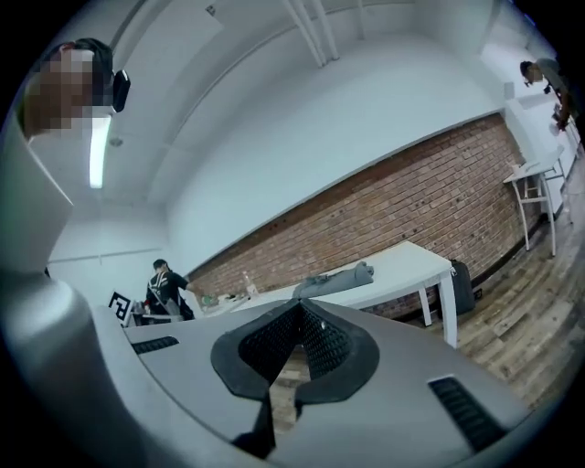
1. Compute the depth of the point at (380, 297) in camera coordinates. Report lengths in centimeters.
48.8 centimeters.
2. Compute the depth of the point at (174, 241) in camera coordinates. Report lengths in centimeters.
217.1 centimeters.
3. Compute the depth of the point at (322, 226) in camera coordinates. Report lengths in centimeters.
123.6 centimeters.
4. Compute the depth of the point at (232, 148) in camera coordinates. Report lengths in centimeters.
142.3 centimeters.
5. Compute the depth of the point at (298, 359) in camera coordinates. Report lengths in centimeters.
111.6 centimeters.
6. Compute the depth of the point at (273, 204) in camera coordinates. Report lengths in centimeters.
125.0 centimeters.
